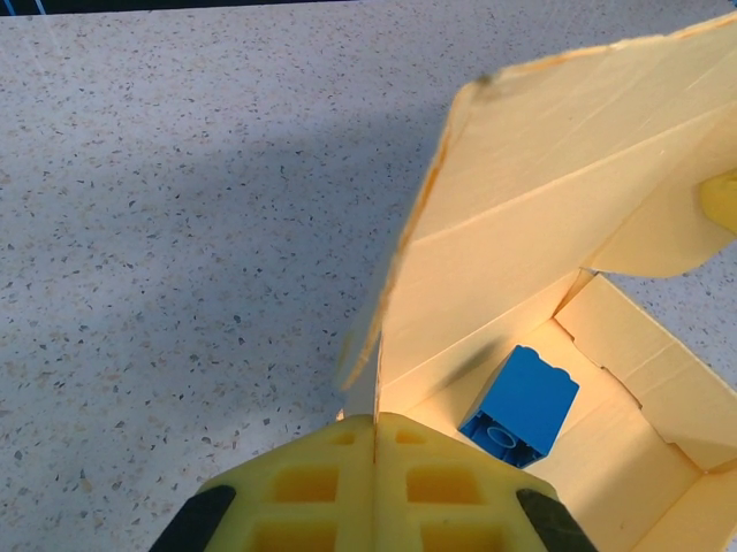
**Question:** Point (226, 70) and point (91, 154): distance, in inches? A rough figure will do. Format: JSON
**Answer:** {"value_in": 4}

**Question:** Let me know whether point (226, 70) is farther from the camera than 30 in. Format: JSON
**Answer:** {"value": false}

**Question:** Point (724, 176) is how far from the camera, in inches? A rough figure will do. Format: JSON
**Answer:** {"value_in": 6}

**Question:** Depth of point (378, 112) from the viewer, in inches? A rough figure will do. Format: JSON
**Answer:** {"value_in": 13}

